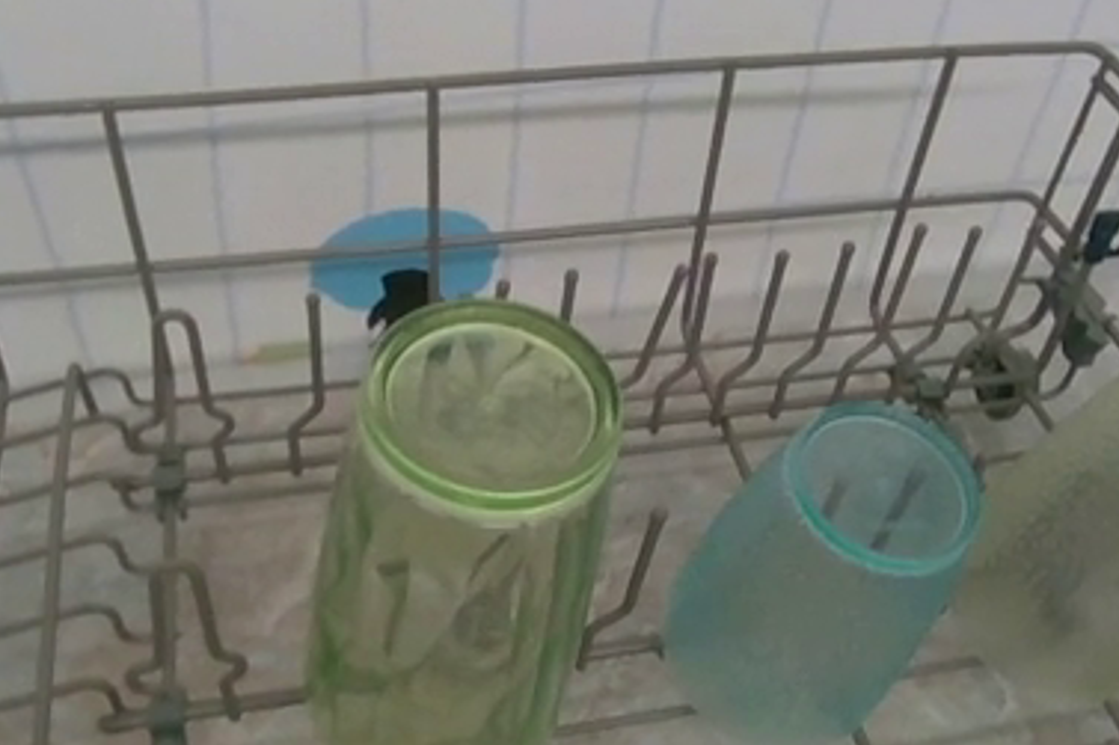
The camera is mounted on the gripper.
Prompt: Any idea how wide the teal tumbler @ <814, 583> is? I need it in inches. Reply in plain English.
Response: Width-wise, the teal tumbler @ <814, 583> comes in at 2.5 inches.

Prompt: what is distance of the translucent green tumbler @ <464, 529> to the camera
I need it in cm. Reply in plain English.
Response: Seen from the camera, the translucent green tumbler @ <464, 529> lies at a depth of 25.5 centimetres.

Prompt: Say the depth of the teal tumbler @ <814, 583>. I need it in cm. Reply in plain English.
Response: The distance from the camera to the teal tumbler @ <814, 583> is 30.8 centimetres.

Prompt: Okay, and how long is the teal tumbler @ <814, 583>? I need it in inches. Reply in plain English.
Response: The overall length of the teal tumbler @ <814, 583> works out to 4.3 inches.

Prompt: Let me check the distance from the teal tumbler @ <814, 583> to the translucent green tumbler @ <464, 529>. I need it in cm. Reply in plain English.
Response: A string stretched from the teal tumbler @ <814, 583> to the translucent green tumbler @ <464, 529> would measure 10.5 centimetres.

